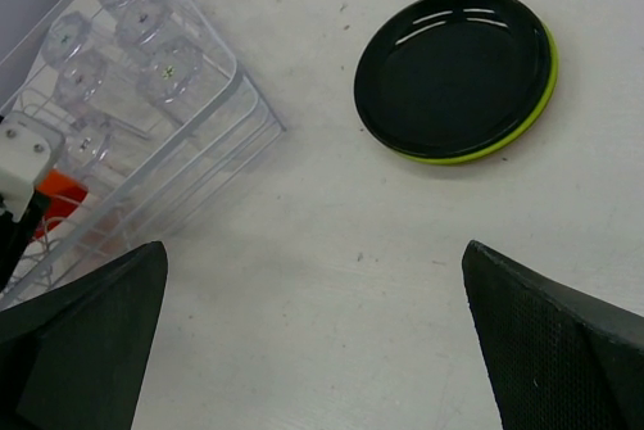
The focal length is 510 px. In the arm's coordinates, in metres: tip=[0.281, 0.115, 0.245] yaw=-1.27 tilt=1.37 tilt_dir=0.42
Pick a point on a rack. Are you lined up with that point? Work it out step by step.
Rack: pixel (221, 136)
Going straight down, the gripper lands at: (483, 341)
Error right in the image ≈ -0.211 m
Error up in the image ≈ 0.198 m
Image right, in the arm's axes = (cos(yaw), sin(yaw)) = (cos(-1.27), sin(-1.27)) = (0.296, -0.955)
Image up, in the arm's axes = (-sin(yaw), cos(yaw)) = (0.955, 0.296)
Move = error right × image right + error up × image up = -0.211 × (0.296, -0.955) + 0.198 × (0.955, 0.296) = (0.127, 0.260) m
New position = tip + move = (0.281, 0.115) + (0.127, 0.260) = (0.408, 0.375) m
Length of the move = √(0.127² + 0.260²) = 0.289 m
Lined up (within 0.02 m)? 0.289 ≥ 0.02, so no
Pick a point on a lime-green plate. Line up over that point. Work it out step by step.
Lime-green plate: pixel (515, 134)
Going straight down, the gripper lands at: (483, 341)
Error right in the image ≈ 0.046 m
Error up in the image ≈ 0.130 m
Image right, in the arm's axes = (cos(yaw), sin(yaw)) = (cos(-1.27), sin(-1.27)) = (0.296, -0.955)
Image up, in the arm's axes = (-sin(yaw), cos(yaw)) = (0.955, 0.296)
Move = error right × image right + error up × image up = 0.046 × (0.296, -0.955) + 0.130 × (0.955, 0.296) = (0.138, -0.005) m
New position = tip + move = (0.281, 0.115) + (0.138, -0.005) = (0.419, 0.110) m
Length of the move = √(0.138² + (-0.005)²) = 0.138 m
Lined up before moving (within 0.02 m)? 0.138 ≥ 0.02, so no
